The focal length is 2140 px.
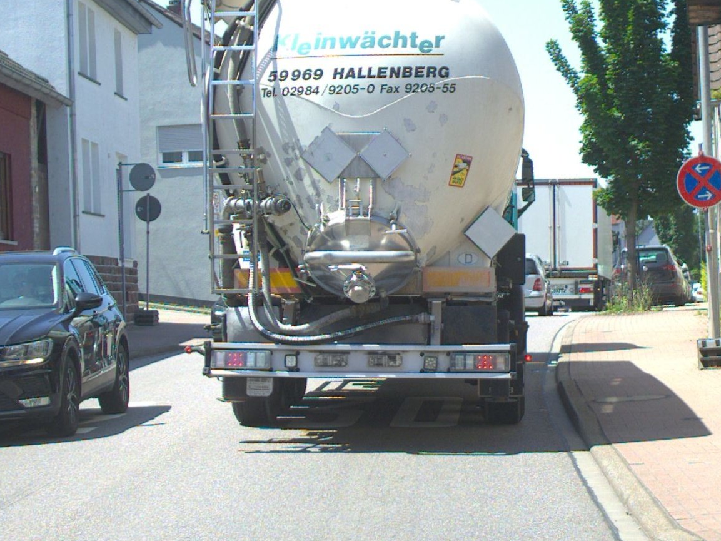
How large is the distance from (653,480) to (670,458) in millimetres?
1292

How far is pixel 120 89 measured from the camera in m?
45.3

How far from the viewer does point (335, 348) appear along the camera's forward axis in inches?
613

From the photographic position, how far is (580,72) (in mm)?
45800

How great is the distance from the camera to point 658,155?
149 ft

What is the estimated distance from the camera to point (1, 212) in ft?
112

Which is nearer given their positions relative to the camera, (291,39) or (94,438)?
(291,39)

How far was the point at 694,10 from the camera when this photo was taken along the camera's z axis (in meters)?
45.5

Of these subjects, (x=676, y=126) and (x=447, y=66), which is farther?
(x=676, y=126)

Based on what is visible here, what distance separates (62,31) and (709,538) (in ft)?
107

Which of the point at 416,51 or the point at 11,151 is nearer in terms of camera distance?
the point at 416,51

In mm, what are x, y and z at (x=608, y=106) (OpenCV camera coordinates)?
(5163, -3394, 44629)

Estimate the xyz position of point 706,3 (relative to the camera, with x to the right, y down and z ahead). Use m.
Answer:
(7.34, -5.62, 45.41)

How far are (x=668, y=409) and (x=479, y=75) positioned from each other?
4.10 meters

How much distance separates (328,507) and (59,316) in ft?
20.8

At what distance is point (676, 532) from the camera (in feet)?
37.2

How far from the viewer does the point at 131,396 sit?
68.9 ft

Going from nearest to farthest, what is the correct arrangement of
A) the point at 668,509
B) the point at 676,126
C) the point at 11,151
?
the point at 668,509, the point at 11,151, the point at 676,126

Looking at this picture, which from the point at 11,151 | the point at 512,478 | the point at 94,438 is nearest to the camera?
the point at 512,478

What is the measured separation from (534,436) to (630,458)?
2.30 metres

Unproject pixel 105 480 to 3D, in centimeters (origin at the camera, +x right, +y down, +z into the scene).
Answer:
(-169, 138, 1422)

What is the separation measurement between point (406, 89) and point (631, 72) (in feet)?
96.7

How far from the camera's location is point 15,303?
1968 cm
